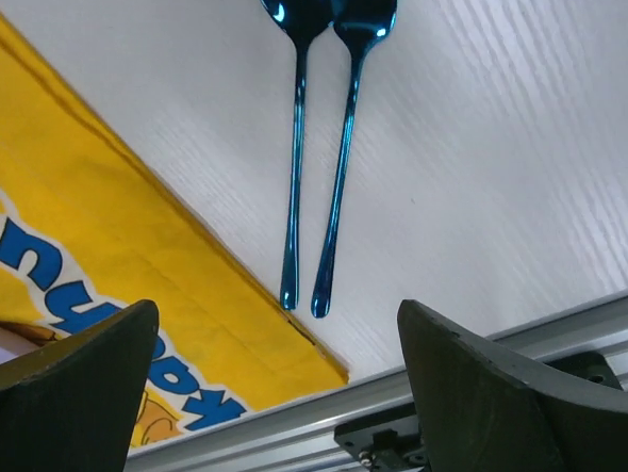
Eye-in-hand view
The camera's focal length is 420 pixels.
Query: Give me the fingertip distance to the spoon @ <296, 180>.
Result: Approx. 8.1 cm
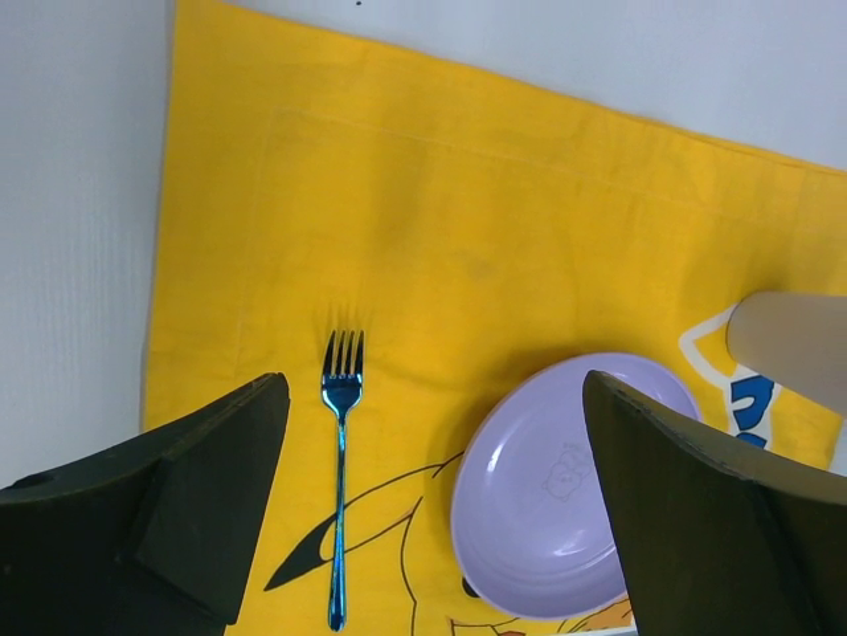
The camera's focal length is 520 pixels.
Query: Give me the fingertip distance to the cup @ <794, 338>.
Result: Approx. 30.1 cm
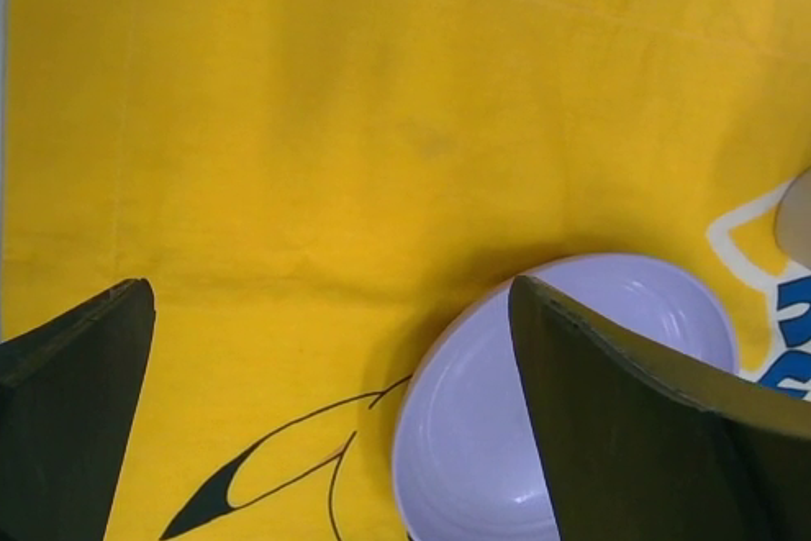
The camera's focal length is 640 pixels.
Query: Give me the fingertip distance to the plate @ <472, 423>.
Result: Approx. 22.5 cm
